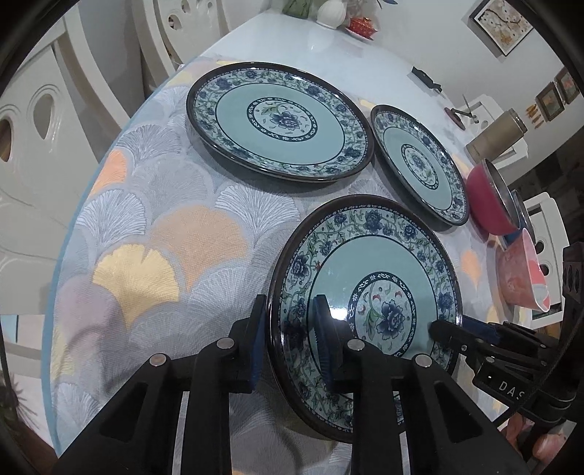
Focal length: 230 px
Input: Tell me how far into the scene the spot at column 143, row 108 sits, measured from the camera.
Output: 14.1 cm
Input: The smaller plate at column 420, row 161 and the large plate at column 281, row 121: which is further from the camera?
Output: the smaller plate
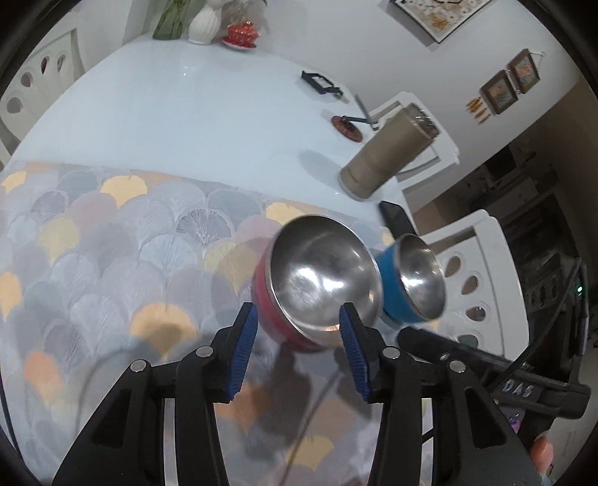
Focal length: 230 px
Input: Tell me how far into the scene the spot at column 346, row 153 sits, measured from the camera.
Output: 44.2 cm
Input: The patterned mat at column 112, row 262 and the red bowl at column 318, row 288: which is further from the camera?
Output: the red bowl
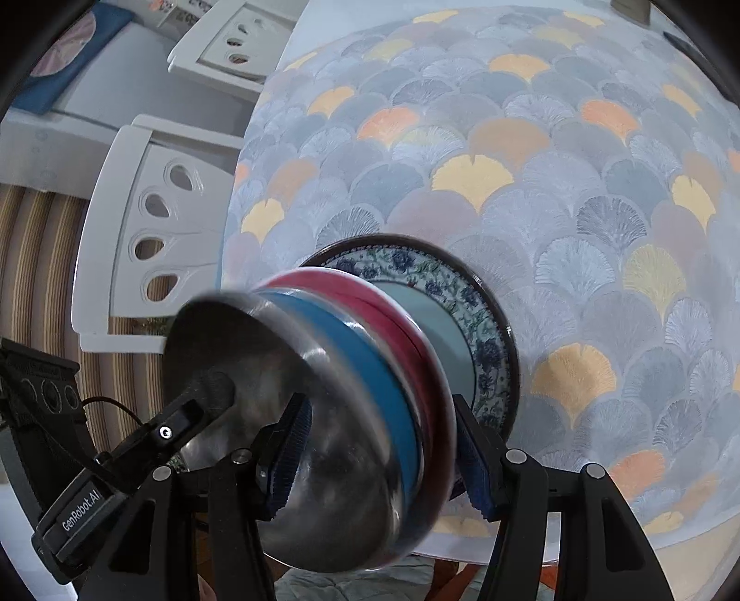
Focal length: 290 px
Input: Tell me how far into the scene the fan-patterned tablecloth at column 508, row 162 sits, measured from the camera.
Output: 15.5 cm
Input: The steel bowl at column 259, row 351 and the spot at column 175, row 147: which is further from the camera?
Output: the spot at column 175, row 147
